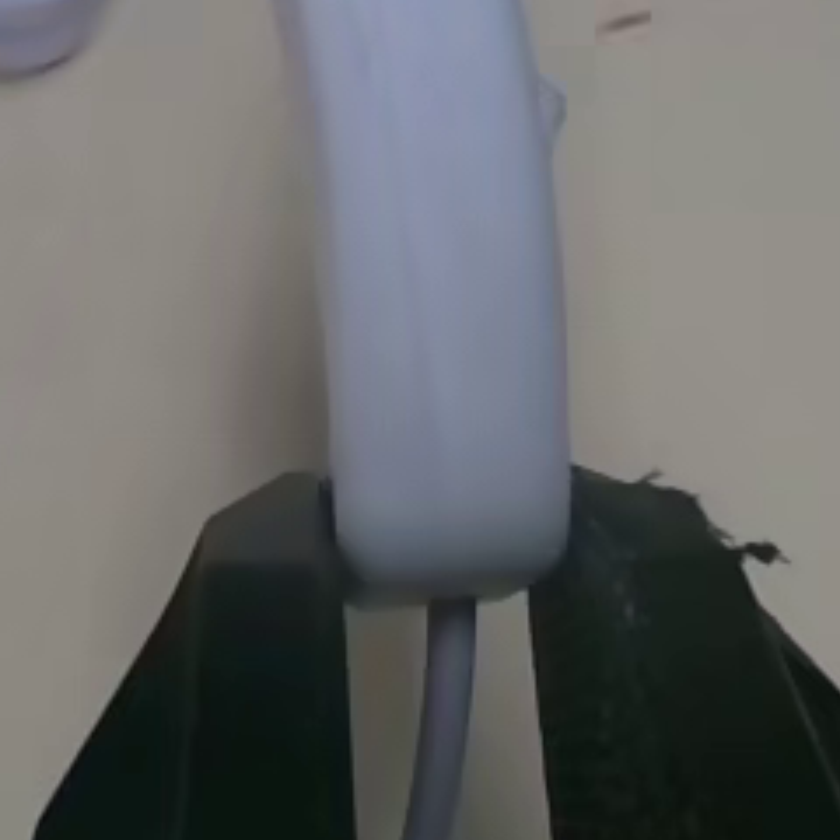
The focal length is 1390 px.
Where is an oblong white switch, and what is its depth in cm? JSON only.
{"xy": [418, 169], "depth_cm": 8.0}
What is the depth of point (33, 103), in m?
0.19
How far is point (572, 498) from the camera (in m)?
0.08
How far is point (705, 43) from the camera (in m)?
0.18
